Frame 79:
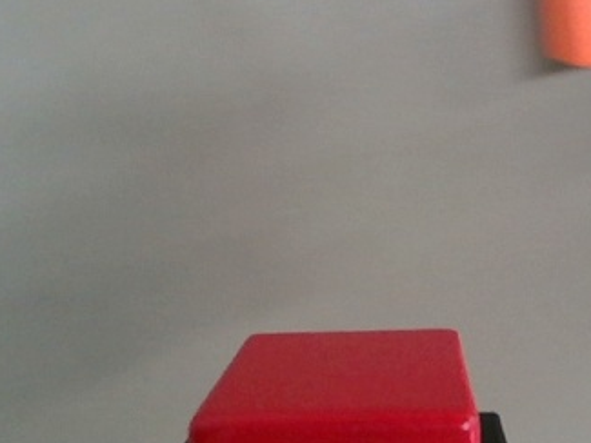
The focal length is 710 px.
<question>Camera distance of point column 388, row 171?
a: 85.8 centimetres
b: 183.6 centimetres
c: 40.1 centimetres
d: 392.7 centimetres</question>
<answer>c</answer>
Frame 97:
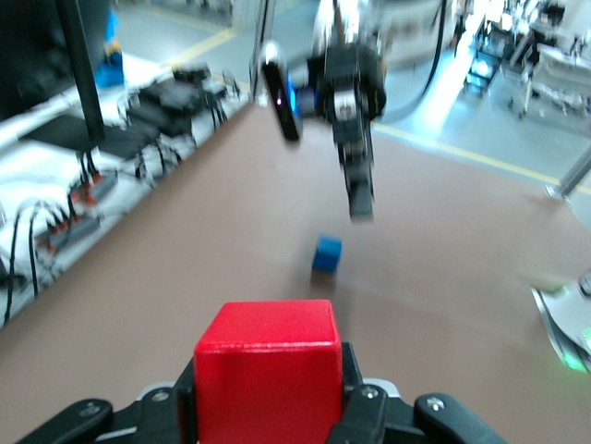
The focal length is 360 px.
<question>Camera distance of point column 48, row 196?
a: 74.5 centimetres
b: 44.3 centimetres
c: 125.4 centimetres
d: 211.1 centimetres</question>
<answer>a</answer>
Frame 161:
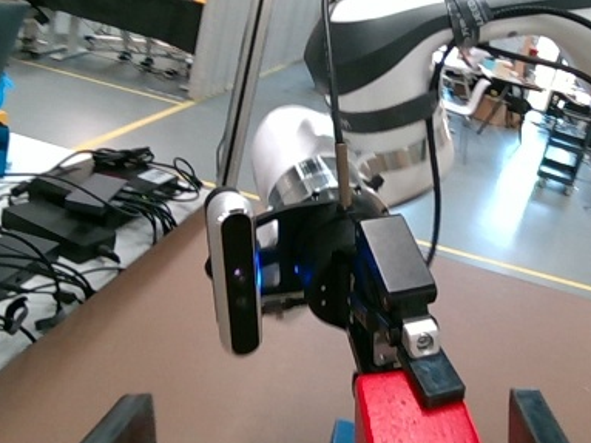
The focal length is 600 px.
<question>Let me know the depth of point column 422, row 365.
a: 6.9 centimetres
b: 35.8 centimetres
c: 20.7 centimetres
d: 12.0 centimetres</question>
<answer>b</answer>
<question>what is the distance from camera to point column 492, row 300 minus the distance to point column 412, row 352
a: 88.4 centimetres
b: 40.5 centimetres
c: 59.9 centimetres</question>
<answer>a</answer>
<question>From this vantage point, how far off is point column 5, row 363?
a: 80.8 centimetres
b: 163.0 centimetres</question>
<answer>a</answer>
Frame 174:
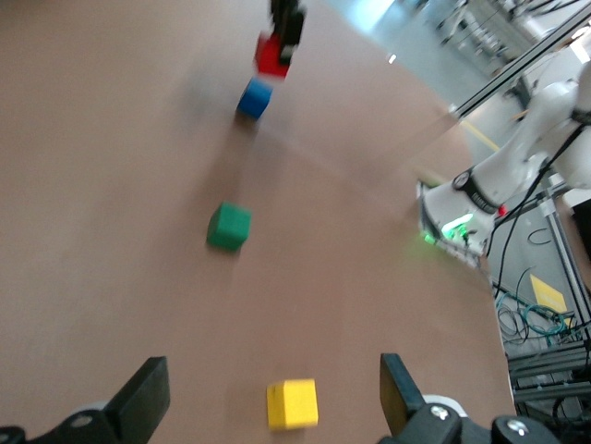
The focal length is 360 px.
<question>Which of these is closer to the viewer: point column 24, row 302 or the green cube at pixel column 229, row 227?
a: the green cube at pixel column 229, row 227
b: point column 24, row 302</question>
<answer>b</answer>
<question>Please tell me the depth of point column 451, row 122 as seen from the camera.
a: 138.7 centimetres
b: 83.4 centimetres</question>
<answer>a</answer>
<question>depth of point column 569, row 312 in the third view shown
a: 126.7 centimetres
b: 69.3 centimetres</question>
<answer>a</answer>
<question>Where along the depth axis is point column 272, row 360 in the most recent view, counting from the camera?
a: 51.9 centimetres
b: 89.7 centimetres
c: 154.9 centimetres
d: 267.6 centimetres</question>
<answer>a</answer>
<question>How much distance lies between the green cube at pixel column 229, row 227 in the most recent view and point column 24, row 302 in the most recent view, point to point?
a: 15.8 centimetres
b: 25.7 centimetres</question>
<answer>b</answer>
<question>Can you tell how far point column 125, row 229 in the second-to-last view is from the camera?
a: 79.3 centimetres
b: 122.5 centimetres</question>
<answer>b</answer>
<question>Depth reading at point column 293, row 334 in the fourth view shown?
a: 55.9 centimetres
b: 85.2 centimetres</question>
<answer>a</answer>
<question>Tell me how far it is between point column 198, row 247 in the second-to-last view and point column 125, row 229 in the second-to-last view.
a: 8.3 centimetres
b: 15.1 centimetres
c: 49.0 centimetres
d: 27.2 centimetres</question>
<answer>b</answer>
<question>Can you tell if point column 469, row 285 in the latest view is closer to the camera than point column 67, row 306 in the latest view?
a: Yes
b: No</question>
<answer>b</answer>
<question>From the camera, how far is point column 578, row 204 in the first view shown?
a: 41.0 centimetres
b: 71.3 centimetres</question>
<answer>a</answer>
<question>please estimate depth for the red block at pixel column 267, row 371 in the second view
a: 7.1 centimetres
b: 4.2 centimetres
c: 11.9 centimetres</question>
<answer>c</answer>
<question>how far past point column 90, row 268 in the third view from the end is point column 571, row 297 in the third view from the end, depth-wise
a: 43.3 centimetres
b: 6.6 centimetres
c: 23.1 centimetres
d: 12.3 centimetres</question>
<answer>d</answer>
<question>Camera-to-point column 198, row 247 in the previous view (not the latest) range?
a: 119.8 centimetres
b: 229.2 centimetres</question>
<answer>a</answer>
